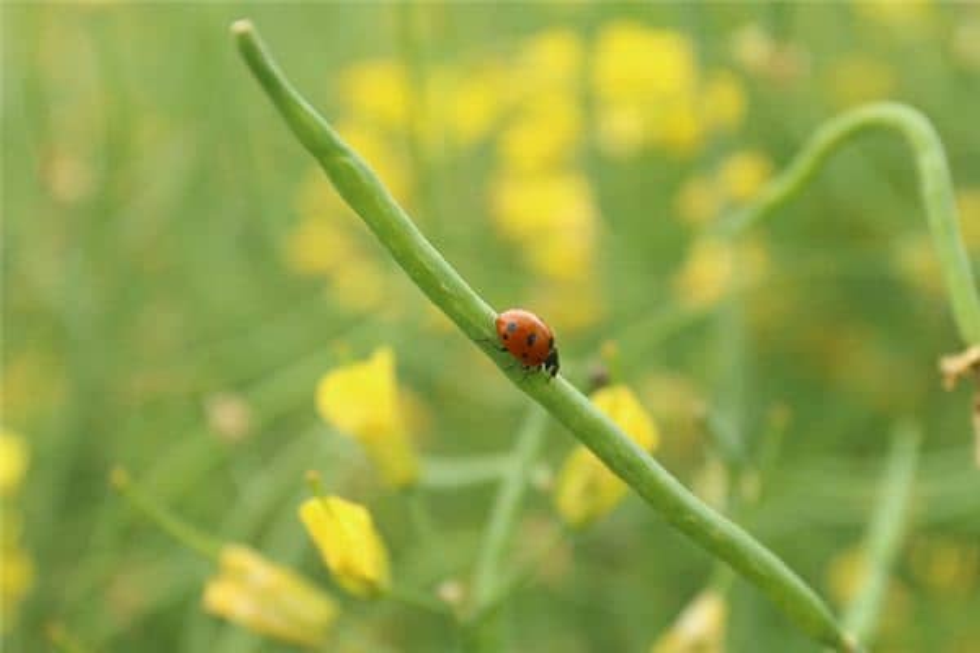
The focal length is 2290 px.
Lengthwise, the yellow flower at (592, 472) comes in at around 1.4 cm.
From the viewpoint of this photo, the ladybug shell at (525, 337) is 19.2 cm away.
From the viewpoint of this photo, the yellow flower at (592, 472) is 21.6 cm away.
